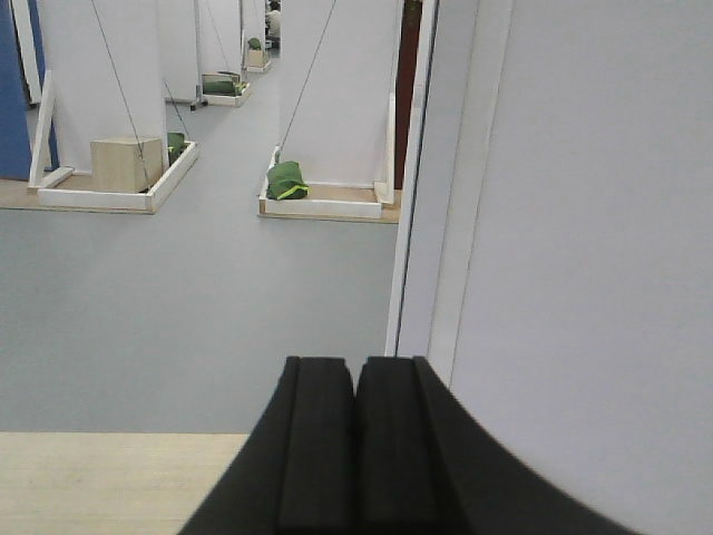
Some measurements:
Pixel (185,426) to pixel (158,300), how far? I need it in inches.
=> 26.6
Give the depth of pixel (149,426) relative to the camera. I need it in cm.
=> 136.4
